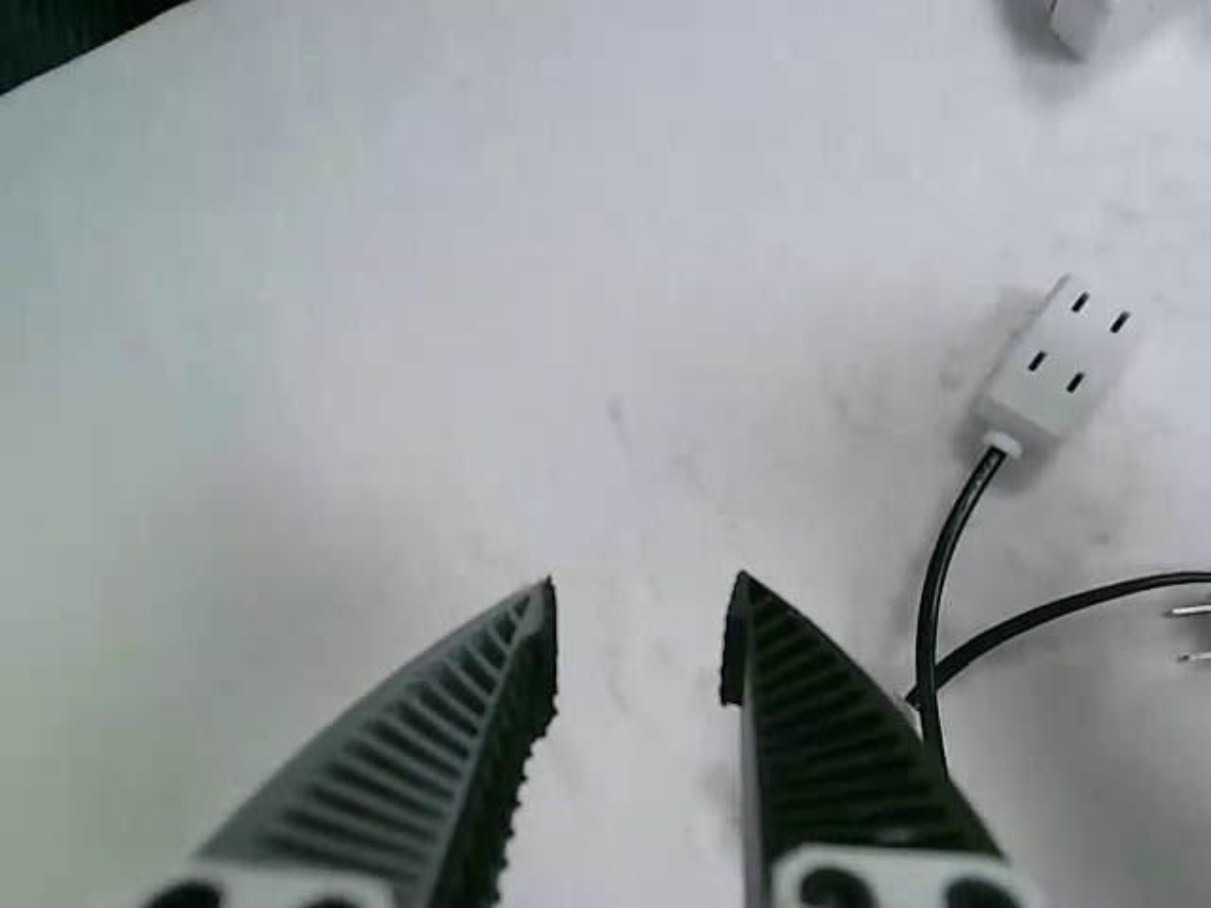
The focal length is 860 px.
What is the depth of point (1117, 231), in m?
0.248
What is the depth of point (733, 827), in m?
0.251
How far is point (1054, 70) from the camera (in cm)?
25.5
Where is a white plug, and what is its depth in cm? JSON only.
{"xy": [1053, 377], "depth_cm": 24.7}
